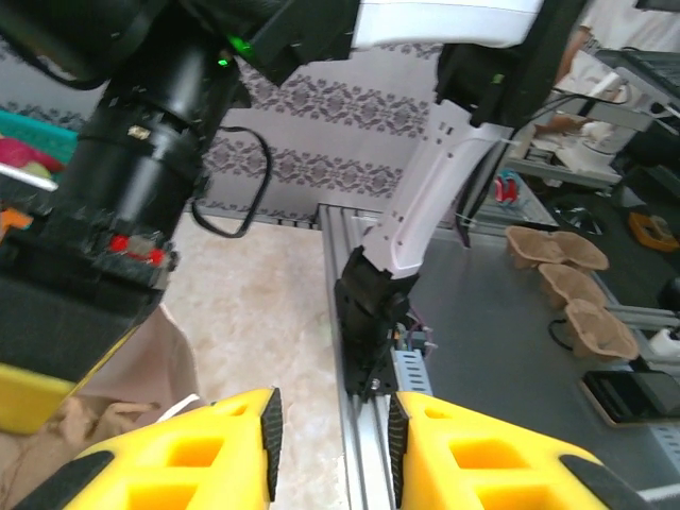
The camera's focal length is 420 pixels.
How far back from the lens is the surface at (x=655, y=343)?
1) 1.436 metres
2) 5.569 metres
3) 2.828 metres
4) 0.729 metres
4
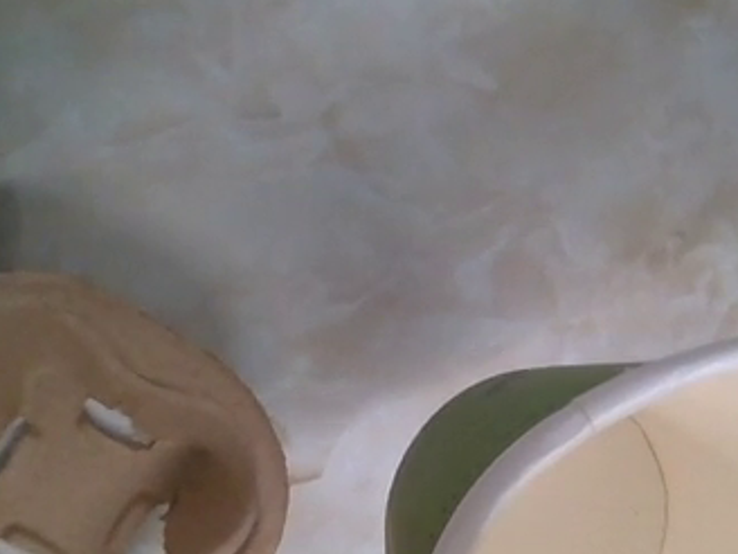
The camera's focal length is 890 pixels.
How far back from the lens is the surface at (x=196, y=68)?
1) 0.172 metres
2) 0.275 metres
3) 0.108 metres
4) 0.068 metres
2
